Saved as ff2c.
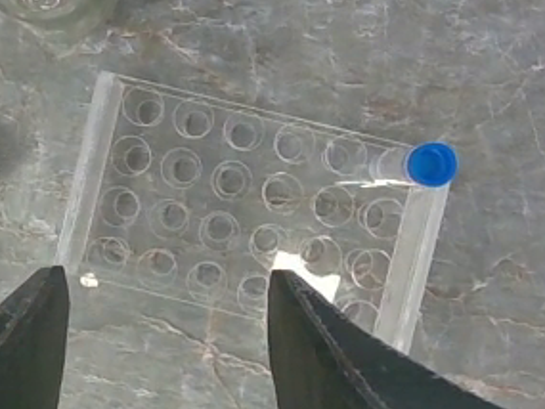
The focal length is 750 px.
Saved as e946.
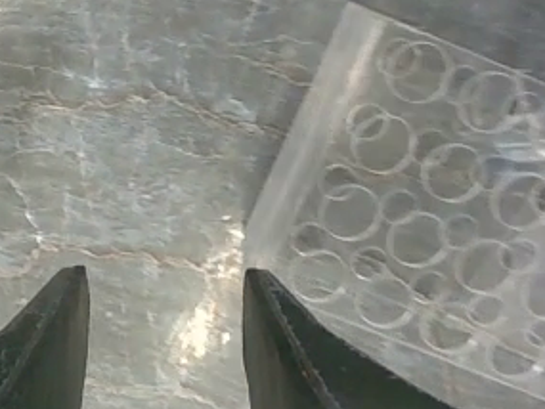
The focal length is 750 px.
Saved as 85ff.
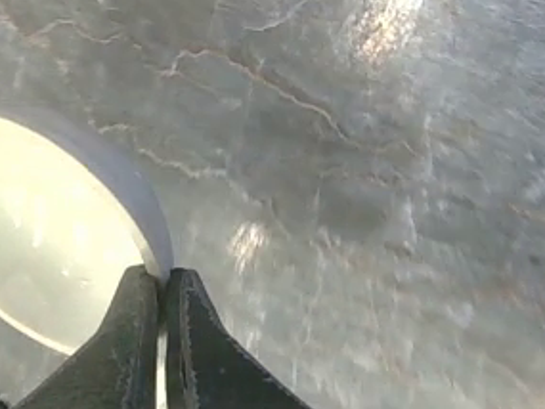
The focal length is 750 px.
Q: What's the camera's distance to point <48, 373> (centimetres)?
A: Around 26.1 cm.
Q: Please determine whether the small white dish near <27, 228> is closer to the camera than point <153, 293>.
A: No.
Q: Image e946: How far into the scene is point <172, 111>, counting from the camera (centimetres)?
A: Around 21.4 cm.
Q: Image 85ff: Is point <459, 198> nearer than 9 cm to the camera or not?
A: No.
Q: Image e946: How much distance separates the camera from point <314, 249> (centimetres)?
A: Around 22.9 cm.
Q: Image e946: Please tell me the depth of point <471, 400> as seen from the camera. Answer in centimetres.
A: Around 24.9 cm.
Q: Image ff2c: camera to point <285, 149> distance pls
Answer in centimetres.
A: Around 30.5 cm.
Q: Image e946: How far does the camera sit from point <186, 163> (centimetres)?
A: Around 21.9 cm.
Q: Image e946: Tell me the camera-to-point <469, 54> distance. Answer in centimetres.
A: Around 21.2 cm.
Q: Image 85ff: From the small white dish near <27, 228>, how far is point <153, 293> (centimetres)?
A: Around 4.5 cm.
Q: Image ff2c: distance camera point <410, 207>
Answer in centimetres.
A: Around 31.0 cm.
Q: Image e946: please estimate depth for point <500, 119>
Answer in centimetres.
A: Around 21.8 cm.
